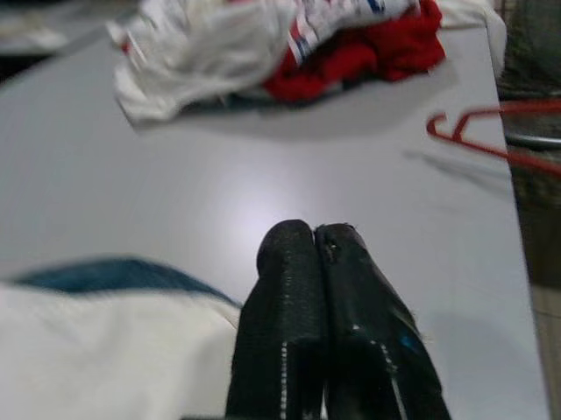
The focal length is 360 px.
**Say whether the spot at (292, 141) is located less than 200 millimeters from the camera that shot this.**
no

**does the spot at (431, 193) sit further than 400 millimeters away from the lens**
no

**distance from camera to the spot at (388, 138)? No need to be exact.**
328 millimeters

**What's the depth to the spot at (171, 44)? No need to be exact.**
415 millimeters

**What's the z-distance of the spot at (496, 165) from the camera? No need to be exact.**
283 millimeters

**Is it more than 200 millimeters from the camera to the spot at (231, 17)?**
yes

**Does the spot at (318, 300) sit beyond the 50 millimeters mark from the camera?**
yes

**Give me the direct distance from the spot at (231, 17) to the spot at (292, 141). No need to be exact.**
139 millimeters

